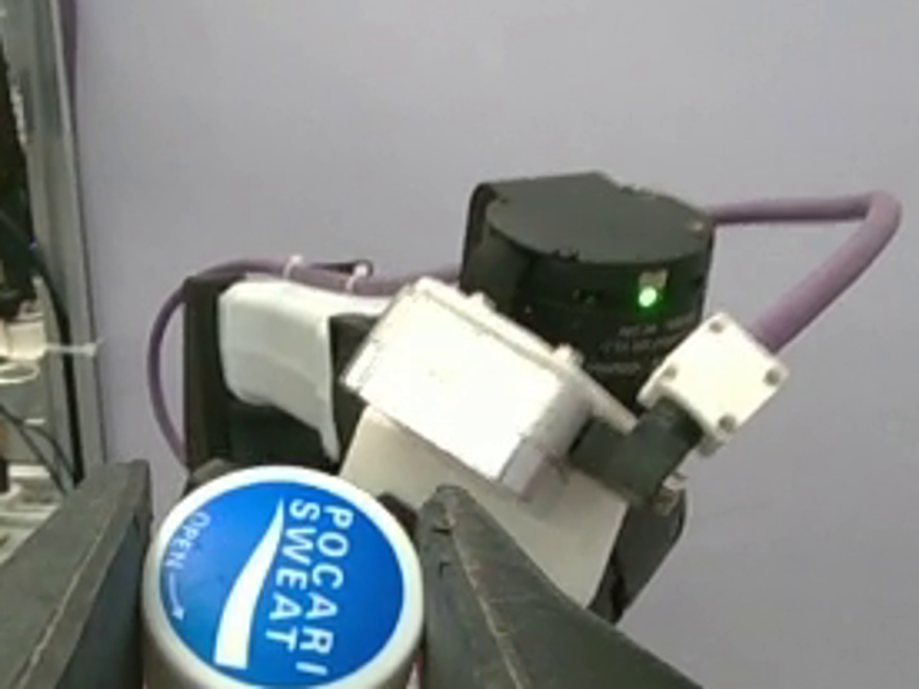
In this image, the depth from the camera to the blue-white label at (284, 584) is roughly 5.1 in.
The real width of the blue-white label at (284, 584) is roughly 0.9 in.
